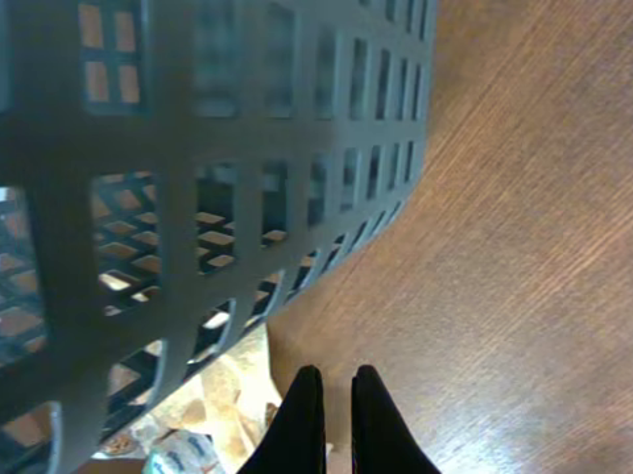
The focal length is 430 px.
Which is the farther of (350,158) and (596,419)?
(596,419)

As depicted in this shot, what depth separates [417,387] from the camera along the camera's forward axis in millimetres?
299

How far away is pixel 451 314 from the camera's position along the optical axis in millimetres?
272

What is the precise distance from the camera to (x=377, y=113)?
0.502ft

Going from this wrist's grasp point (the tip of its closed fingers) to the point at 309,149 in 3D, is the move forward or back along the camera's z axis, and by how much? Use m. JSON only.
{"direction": "forward", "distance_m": 0.020}

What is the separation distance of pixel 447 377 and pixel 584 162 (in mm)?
161

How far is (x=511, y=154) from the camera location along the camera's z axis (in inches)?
9.05

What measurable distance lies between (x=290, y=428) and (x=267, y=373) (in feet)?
1.039

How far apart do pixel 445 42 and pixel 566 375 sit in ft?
0.673

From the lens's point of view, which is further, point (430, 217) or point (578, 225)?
point (430, 217)

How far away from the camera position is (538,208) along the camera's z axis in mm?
227

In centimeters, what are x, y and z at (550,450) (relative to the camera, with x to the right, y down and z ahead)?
(14.5, 13.3, 25.1)

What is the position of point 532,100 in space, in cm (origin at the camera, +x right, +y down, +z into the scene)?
(11.4, -7.2, 21.7)

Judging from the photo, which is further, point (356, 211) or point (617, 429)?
point (617, 429)

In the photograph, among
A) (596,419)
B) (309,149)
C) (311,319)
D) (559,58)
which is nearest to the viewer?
(309,149)

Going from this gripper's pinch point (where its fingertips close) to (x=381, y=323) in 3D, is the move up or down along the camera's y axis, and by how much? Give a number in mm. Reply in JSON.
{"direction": "down", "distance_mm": 28}

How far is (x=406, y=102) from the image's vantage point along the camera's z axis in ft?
0.596

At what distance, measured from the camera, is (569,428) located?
0.242m

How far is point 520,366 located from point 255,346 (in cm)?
21.4

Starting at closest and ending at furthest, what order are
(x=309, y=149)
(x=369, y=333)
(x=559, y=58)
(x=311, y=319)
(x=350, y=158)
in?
(x=309, y=149) < (x=350, y=158) < (x=559, y=58) < (x=369, y=333) < (x=311, y=319)

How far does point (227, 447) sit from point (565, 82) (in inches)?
13.44

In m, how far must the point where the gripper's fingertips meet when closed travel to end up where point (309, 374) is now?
0.013

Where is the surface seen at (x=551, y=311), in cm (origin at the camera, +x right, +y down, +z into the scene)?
(13.5, 4.3, 23.4)

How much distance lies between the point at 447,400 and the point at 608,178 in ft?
0.574

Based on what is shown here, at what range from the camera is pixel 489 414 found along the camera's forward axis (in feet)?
0.886

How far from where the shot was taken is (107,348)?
77 mm

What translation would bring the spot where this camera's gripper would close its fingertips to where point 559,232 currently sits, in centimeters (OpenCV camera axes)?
(12.6, -3.7, 12.8)
